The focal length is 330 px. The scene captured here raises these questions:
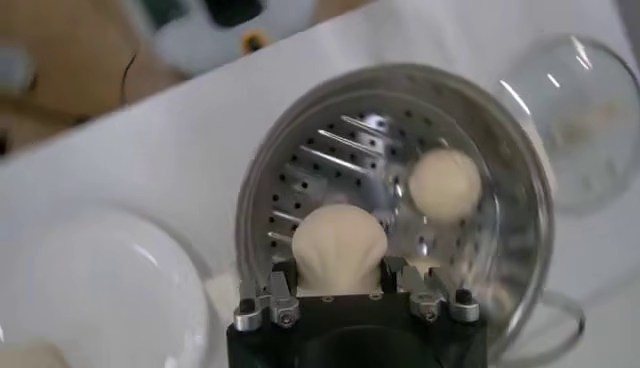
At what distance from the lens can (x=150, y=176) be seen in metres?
0.464

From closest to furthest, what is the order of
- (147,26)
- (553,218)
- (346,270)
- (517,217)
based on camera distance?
(346,270) < (553,218) < (517,217) < (147,26)

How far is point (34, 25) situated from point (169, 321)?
1162 mm

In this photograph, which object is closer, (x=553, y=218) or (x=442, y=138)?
(x=553, y=218)

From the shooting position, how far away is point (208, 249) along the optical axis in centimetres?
48.1

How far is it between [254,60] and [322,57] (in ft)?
0.334

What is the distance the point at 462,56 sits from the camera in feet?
1.733

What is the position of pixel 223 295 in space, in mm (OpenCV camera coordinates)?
(-147, 156, 487)

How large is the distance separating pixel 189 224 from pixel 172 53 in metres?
0.679

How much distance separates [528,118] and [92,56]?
49.86 inches

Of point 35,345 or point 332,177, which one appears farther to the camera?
point 35,345

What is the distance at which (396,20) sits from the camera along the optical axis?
0.513 metres

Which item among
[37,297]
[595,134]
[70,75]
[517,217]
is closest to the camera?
[517,217]

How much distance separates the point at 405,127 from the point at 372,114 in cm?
3.9

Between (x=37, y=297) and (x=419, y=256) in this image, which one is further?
(x=37, y=297)

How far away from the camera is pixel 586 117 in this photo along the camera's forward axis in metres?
0.532

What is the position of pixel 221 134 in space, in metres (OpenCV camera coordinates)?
(-0.147, -0.081, 0.479)

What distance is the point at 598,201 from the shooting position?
0.545 metres

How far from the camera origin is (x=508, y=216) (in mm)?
361

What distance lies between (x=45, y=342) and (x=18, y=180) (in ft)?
0.736

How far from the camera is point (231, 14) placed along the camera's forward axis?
36.54 inches

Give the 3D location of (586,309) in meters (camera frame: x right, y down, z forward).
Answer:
(0.446, 0.201, 0.551)

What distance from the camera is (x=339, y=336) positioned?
133 mm
